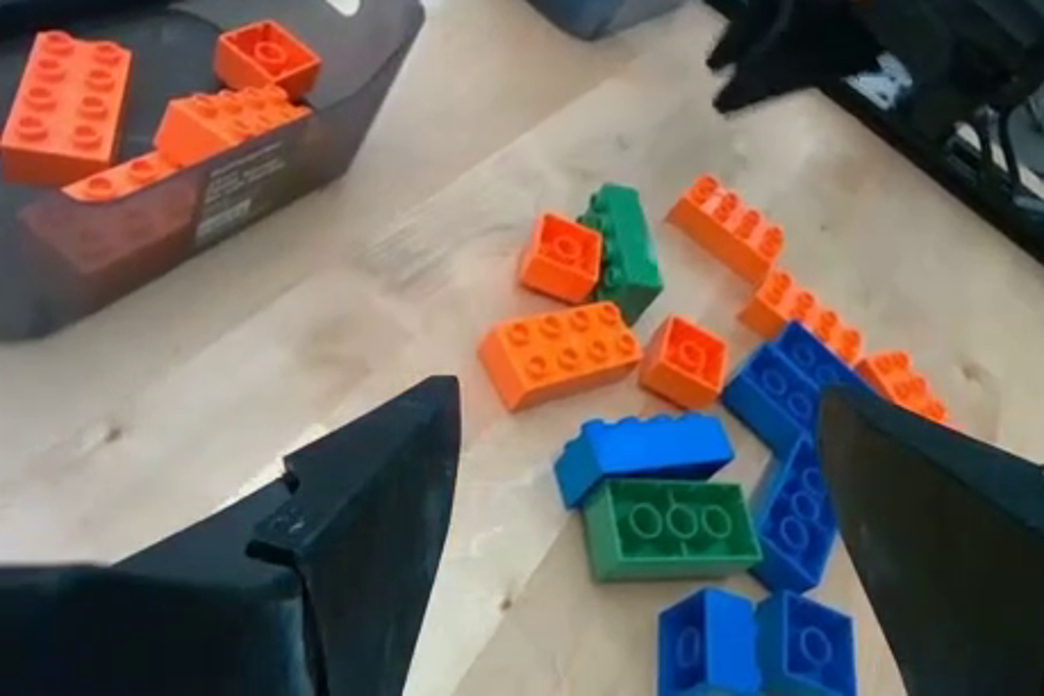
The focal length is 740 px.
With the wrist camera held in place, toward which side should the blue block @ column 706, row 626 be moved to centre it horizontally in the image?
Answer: Left.
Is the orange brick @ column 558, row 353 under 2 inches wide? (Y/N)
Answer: Y.
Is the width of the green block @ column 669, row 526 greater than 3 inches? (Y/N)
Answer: N.
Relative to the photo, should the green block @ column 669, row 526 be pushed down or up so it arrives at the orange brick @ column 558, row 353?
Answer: Up.
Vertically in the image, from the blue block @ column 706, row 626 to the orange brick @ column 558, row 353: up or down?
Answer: Up.
